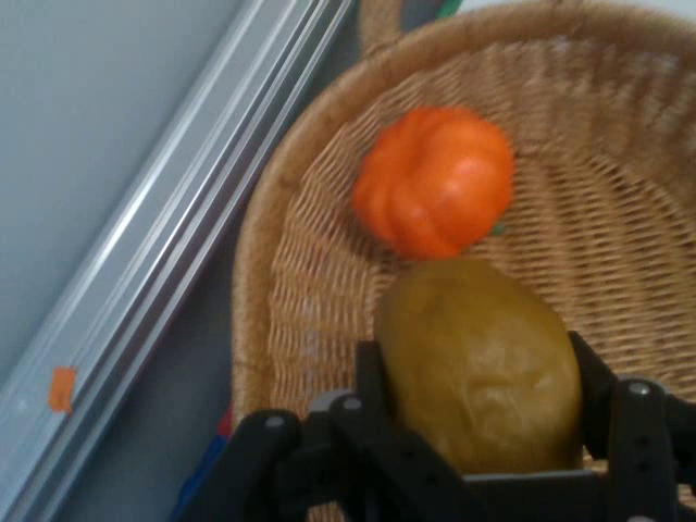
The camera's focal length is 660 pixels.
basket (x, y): [609, 131]
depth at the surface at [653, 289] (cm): 32
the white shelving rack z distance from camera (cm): White shelving rack not visible
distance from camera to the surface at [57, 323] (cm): 33
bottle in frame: No
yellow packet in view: No
